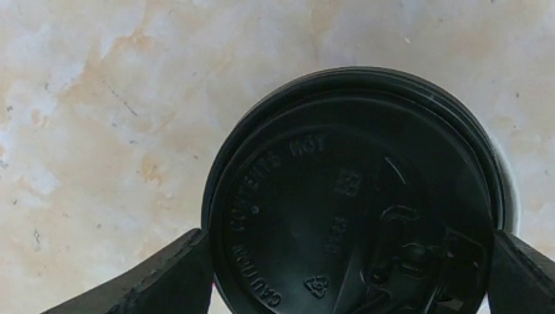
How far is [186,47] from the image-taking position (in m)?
0.253

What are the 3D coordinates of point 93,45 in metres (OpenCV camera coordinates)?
(-0.083, -0.051, 0.260)

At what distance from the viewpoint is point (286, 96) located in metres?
0.149

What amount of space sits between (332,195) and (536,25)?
5.72 inches

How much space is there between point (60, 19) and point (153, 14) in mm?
43

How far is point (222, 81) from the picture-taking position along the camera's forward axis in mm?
254

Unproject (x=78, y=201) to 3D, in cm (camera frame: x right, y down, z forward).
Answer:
(-9.7, 2.3, 28.0)

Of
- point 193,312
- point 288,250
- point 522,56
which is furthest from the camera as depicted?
point 522,56

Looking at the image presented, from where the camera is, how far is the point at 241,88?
25.3 cm

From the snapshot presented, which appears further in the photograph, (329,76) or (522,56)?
(522,56)

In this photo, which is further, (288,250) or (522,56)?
(522,56)

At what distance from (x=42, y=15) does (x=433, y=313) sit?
218 millimetres

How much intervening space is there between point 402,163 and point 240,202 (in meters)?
0.046

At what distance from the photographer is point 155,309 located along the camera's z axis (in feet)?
0.351

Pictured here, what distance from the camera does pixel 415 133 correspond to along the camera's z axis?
0.445 feet

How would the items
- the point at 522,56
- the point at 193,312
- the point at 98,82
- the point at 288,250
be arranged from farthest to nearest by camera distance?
the point at 98,82 → the point at 522,56 → the point at 288,250 → the point at 193,312

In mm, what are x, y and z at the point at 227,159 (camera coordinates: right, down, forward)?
(-13, 1, 153)

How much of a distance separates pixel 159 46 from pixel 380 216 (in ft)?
0.505

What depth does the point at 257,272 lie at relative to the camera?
0.155 m

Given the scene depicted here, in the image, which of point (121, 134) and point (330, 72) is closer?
point (330, 72)

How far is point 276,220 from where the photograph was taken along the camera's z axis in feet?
0.489

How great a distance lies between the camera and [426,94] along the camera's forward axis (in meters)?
0.138

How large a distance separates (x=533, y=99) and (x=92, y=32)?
20.3cm
